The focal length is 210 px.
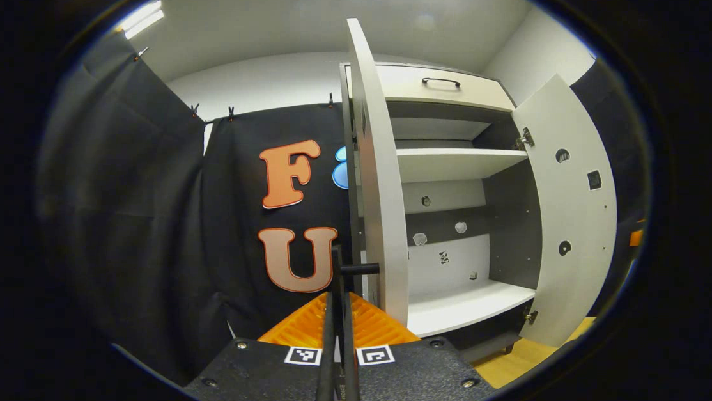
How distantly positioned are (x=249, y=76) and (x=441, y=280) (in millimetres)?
820

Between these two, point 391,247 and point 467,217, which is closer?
point 391,247

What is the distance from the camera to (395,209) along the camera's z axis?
0.090 m

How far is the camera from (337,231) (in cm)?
27.4

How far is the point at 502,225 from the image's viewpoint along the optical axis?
214mm

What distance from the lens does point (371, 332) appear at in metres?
0.077

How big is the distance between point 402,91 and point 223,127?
29.5 cm

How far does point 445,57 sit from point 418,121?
0.683m

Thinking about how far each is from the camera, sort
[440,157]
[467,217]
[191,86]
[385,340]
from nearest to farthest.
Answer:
1. [385,340]
2. [440,157]
3. [467,217]
4. [191,86]

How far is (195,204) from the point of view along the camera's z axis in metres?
0.223

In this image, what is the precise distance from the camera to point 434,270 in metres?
0.236

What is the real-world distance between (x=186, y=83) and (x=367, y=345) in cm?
102.9

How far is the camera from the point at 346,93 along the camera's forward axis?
0.153 metres

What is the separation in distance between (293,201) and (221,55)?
2.587 ft

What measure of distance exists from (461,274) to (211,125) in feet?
1.566

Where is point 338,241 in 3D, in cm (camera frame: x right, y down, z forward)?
(-2.3, 6.3, 27.2)

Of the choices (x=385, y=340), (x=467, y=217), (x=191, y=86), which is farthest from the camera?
(x=191, y=86)

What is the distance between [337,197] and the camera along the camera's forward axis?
0.921 ft

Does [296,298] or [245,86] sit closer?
[296,298]

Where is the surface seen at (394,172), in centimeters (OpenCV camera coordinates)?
(1.7, -1.4, 9.1)

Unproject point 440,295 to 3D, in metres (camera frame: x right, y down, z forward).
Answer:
(0.112, 0.140, 0.225)

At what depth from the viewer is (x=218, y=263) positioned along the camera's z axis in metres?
0.230

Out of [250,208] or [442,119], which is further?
[250,208]
